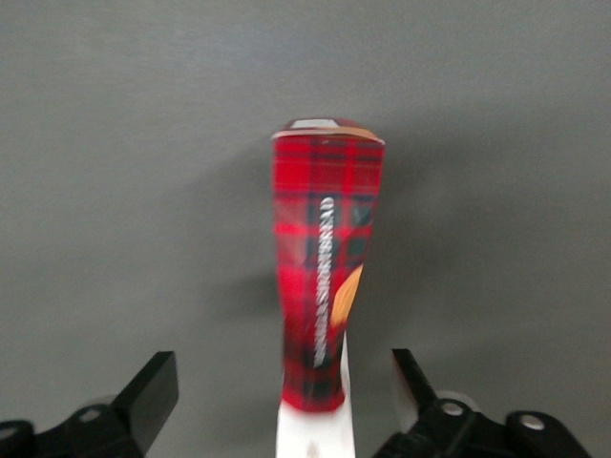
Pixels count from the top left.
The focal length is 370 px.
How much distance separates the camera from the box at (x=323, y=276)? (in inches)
6 inches
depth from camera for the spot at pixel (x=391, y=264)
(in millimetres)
253 millimetres
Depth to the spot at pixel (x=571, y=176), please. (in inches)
9 inches
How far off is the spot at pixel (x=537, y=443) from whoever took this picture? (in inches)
3 inches
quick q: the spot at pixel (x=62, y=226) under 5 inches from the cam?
No
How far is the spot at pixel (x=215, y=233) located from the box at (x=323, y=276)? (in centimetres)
12 centimetres
